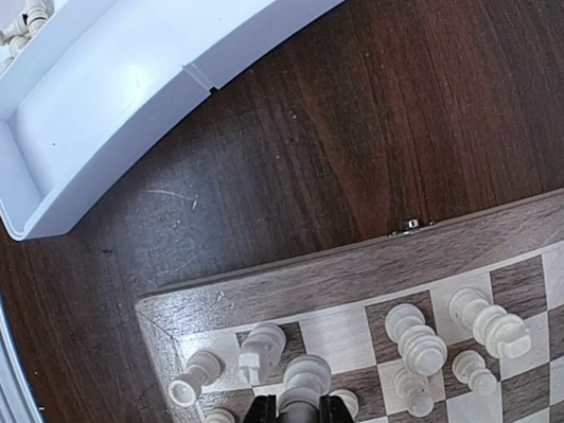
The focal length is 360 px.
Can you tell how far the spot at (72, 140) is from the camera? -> 19.6 cm
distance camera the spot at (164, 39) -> 18.7 cm
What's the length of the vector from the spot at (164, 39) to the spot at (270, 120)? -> 8.2 cm
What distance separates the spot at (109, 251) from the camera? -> 19.7 cm
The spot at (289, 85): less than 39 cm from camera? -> yes
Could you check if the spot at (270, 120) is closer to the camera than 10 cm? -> no
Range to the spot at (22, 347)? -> 21.0 cm
